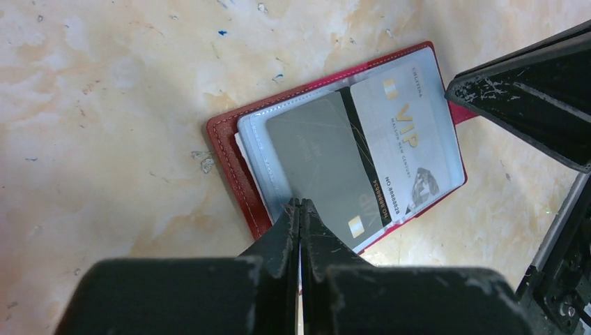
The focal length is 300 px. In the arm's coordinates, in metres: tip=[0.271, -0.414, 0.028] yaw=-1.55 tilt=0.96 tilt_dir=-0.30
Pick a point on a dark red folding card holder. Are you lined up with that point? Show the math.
Dark red folding card holder: at (222, 125)
Going straight down, the gripper lands at: (289, 203)
Error right in the image ≈ -0.037 m
Error up in the image ≈ 0.040 m
Image right, in the arm's axes = (cos(yaw), sin(yaw)) = (cos(-1.55), sin(-1.55)) = (0.021, -1.000)
Image up, in the arm's axes = (-sin(yaw), cos(yaw)) = (1.000, 0.021)
Move = error right · image right + error up · image up = -0.037 · (0.021, -1.000) + 0.040 · (1.000, 0.021) = (0.039, 0.038) m
New position = tip + move = (0.271, -0.414) + (0.039, 0.038) = (0.310, -0.376) m
Length of the move = √(0.039² + 0.038²) = 0.054 m
Lined up (within 0.02 m)? 0.054 ≥ 0.02, so no
